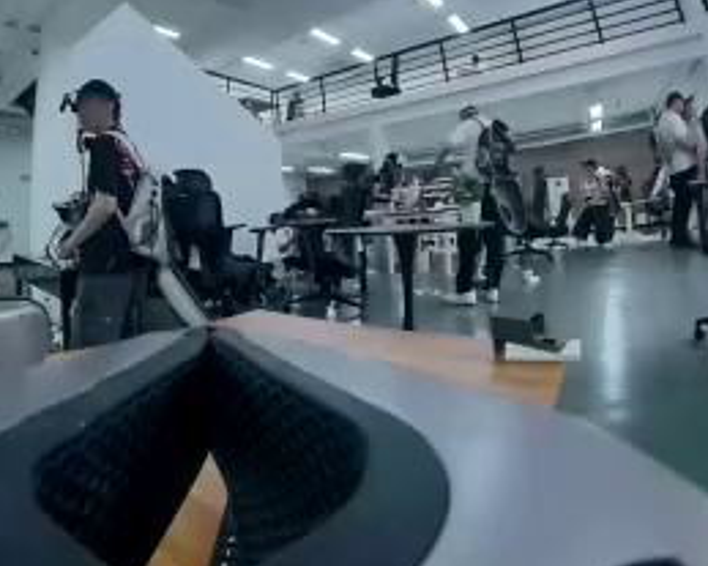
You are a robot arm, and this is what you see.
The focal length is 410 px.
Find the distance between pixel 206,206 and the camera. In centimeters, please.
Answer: 243.6
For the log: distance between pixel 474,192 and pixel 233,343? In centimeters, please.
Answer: 197.6
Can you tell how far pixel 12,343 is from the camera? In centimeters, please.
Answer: 9.6
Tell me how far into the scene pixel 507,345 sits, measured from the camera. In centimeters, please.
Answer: 103.3
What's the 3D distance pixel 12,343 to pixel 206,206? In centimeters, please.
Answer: 251.9
